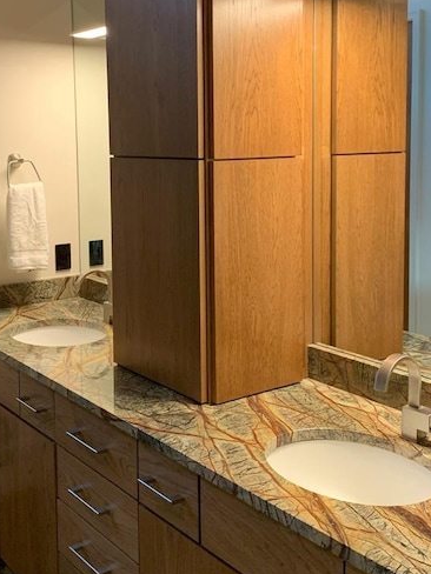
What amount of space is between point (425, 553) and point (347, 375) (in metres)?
0.80

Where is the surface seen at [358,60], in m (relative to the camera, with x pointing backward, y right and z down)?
(-1.97, 0.39, -0.62)

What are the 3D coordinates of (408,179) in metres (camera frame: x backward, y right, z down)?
(-1.89, 0.49, -0.28)

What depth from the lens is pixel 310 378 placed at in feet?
7.20

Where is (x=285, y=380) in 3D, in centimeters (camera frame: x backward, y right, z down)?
(-214, 20, 26)

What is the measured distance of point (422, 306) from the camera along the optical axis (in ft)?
6.27

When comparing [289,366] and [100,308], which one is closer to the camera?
[289,366]

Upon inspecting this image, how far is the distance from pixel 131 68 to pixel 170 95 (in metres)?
0.20

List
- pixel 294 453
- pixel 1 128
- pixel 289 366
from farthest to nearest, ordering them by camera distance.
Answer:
pixel 1 128
pixel 289 366
pixel 294 453

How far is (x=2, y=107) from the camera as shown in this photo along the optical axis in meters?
2.92

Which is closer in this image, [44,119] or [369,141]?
[369,141]

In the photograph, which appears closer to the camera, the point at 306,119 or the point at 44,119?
the point at 306,119

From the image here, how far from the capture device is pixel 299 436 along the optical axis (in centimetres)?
181

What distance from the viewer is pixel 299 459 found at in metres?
1.79

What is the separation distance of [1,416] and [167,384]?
782 millimetres

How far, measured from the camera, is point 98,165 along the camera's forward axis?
306 cm

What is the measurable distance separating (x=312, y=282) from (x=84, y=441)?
79 centimetres

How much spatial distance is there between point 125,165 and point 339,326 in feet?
2.54

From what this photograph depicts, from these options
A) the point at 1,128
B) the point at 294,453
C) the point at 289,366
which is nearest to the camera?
the point at 294,453

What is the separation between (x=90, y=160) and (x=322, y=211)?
1338 millimetres

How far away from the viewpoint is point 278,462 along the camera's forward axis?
1.75 m

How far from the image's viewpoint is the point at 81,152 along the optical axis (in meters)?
3.14

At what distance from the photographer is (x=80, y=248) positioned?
10.6 ft
